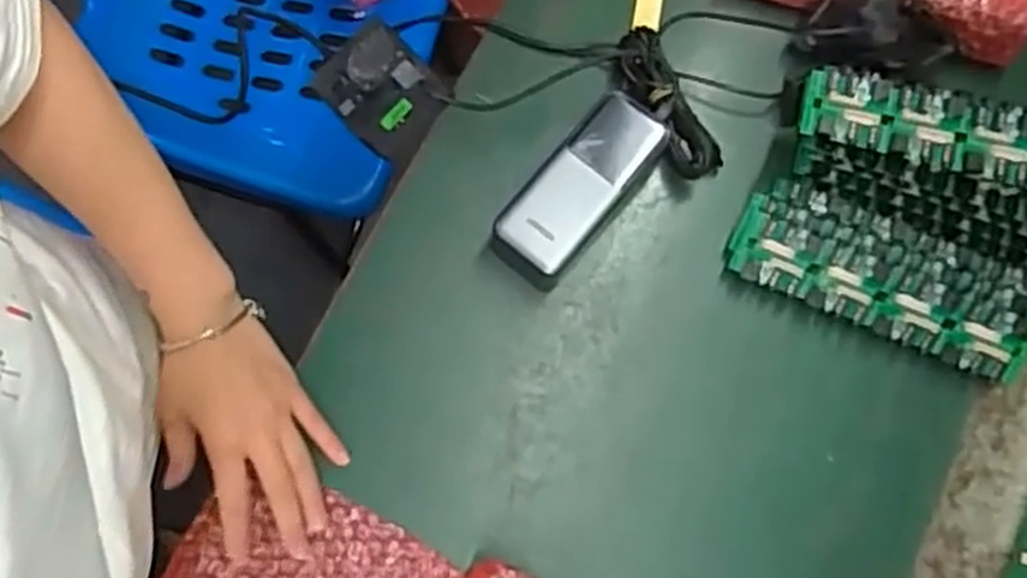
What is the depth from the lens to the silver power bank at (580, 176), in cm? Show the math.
Edges: (646, 110), (510, 261)
Real size parallel to the image plane ~ 13.5 cm
Size in pixels = sqrt((646 - 510)**2 + (261 - 110)**2) = 203 px
Focal length ~ 910 px
Distance = focal length * real size / size in pixels = 910 * 13.5 / 203 = 60.5 cm
